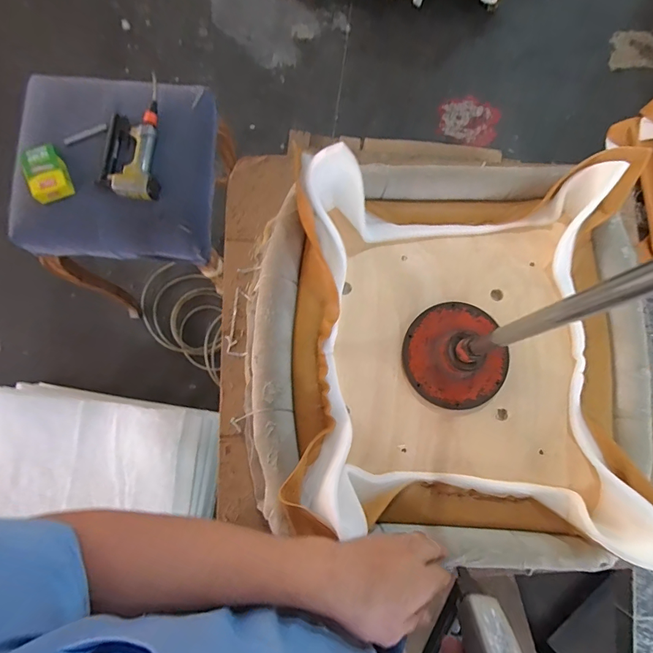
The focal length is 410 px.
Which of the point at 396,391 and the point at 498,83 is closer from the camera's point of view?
the point at 396,391

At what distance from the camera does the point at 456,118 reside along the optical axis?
72.13 inches

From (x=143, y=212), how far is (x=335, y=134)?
3.548 ft

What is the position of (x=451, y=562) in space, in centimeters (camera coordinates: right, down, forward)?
(15.5, 29.3, 47.5)

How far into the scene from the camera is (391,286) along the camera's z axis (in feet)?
1.882

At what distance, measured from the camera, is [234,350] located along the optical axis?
595 mm

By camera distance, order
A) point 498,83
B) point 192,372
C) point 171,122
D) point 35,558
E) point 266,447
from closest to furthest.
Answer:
point 35,558 < point 266,447 < point 171,122 < point 192,372 < point 498,83

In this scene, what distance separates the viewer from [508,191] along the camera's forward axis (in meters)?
0.597

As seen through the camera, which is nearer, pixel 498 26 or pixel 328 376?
pixel 328 376

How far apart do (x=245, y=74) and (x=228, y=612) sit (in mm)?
1994

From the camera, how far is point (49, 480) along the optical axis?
3.667 feet

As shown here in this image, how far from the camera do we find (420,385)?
539mm

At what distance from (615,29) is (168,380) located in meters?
2.598

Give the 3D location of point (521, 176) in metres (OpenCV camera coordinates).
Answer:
(0.283, -0.213, 0.586)

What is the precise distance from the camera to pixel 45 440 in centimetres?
112.2

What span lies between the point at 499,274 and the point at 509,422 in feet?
0.696

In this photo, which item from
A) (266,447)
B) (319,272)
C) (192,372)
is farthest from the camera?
(192,372)

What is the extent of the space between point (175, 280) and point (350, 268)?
1319 millimetres

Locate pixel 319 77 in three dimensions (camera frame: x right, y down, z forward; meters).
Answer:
(-0.023, -1.067, 1.837)

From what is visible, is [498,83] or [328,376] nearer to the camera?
[328,376]

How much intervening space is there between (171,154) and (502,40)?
1.756 metres

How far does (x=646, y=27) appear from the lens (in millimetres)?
1897

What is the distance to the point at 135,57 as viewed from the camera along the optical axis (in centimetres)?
181.3
